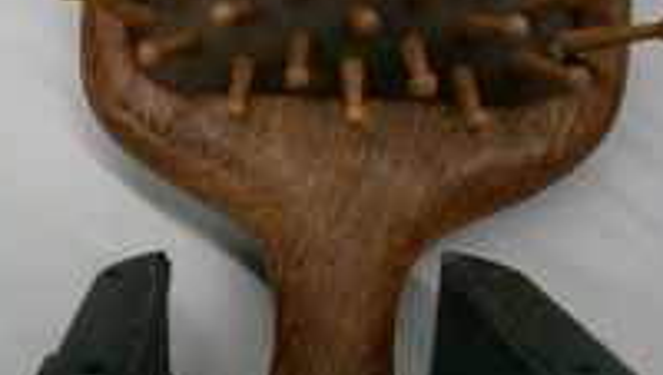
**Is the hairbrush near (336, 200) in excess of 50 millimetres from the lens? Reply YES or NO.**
YES

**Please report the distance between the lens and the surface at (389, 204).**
Around 9.3 centimetres

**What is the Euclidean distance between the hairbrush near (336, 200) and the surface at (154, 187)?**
Around 4.0 centimetres

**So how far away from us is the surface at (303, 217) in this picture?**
Around 9.2 centimetres

